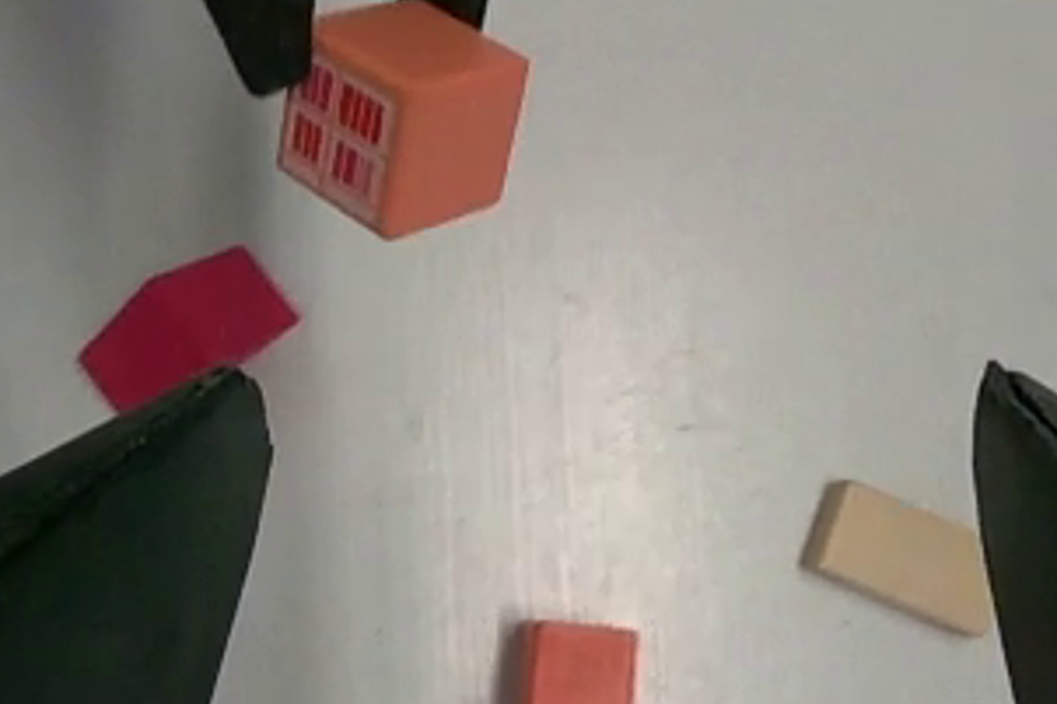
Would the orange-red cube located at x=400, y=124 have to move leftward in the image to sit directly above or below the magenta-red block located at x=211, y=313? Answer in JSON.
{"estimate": "yes"}
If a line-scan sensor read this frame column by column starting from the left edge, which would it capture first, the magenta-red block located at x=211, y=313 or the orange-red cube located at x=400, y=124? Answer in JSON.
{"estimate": "the magenta-red block"}
